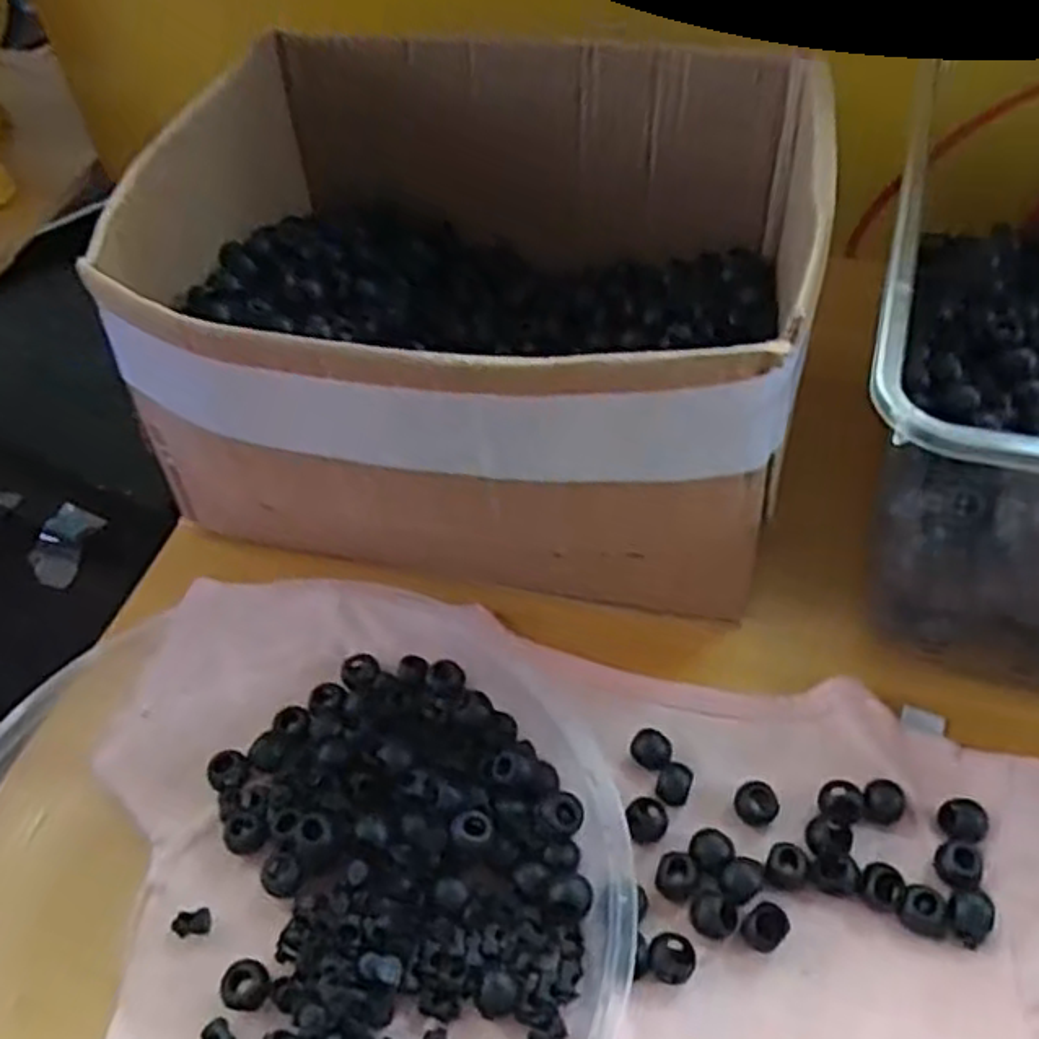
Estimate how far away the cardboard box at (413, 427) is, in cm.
42.9
